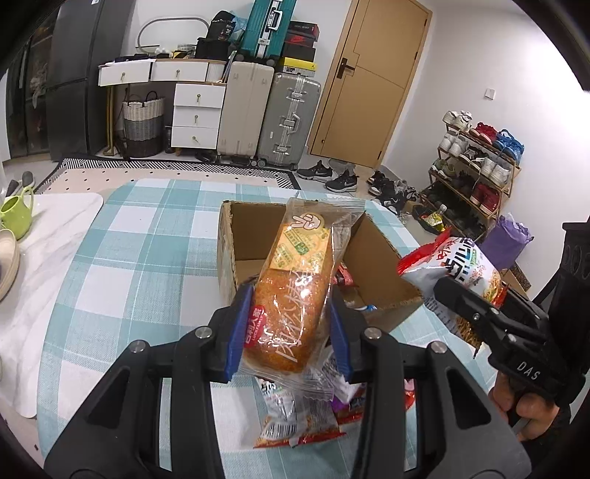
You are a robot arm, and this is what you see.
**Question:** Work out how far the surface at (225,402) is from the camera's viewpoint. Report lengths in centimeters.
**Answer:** 17.4 centimeters or so.

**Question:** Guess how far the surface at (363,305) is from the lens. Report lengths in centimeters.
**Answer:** 29.1 centimeters or so.

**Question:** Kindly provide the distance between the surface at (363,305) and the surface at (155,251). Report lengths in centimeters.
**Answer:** It comes to 31.1 centimeters.

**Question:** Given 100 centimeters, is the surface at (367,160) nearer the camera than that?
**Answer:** No

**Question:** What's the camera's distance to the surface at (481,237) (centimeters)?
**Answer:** 120.1 centimeters, roughly.

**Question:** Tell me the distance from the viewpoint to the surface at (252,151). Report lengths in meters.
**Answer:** It's about 1.592 meters away.

